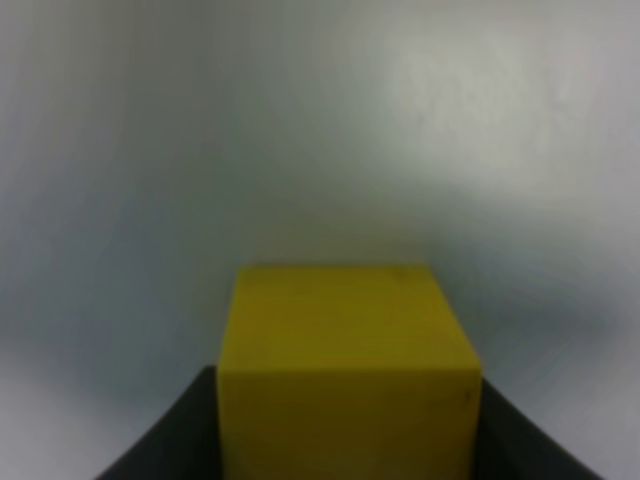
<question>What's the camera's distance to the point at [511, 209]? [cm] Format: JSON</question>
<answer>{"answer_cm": 11.6}</answer>
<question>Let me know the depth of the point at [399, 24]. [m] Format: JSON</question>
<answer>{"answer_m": 0.104}</answer>
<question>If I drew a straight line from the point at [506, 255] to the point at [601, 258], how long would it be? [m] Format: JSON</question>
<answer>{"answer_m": 0.018}</answer>
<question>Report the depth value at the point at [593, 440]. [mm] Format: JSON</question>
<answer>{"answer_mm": 136}</answer>
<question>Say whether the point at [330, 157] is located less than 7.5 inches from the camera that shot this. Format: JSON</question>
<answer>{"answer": true}</answer>
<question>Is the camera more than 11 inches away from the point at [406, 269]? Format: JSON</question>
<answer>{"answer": false}</answer>
